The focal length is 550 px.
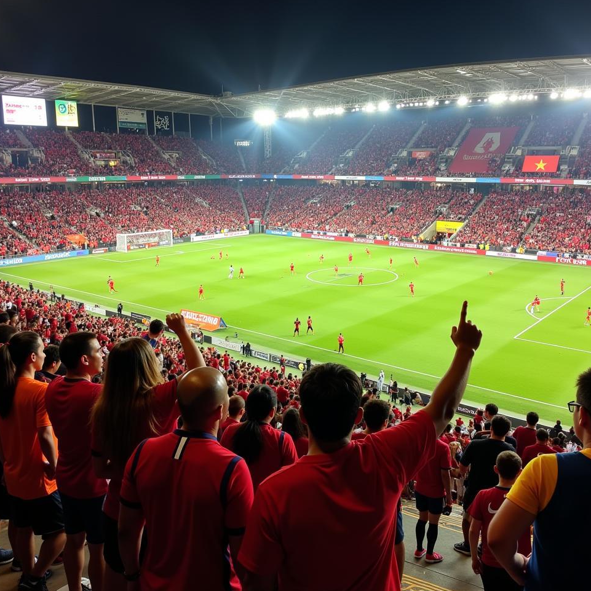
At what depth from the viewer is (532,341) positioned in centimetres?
2863

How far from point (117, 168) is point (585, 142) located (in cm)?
5494

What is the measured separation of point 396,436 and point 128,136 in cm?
7858

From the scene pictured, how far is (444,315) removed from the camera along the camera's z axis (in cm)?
3300

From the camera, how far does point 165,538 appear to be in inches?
131

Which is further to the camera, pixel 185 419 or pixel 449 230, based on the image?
pixel 449 230

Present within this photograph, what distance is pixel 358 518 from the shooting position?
2700mm

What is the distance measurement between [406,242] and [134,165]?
36695 millimetres

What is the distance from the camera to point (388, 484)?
2.81m

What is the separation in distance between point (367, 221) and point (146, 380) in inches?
2545

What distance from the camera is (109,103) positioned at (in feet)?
231

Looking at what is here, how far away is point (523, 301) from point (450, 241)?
2310cm

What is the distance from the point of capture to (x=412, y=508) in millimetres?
10284

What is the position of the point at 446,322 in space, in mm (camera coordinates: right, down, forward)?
(8732, 1565, 31713)

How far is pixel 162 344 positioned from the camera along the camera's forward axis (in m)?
24.7

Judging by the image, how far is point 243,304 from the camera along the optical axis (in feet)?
118

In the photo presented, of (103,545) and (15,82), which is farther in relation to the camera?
(15,82)

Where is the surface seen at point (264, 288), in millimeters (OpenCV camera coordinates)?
(-2270, -549, 40477)

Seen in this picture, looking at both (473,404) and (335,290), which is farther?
(335,290)

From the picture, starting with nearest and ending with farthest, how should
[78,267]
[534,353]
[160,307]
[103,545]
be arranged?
[103,545]
[534,353]
[160,307]
[78,267]

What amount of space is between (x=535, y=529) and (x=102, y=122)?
78.7 m

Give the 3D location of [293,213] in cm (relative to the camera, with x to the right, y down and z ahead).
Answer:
(-25, -1145, 7592)

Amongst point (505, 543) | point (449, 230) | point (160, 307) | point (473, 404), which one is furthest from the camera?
point (449, 230)
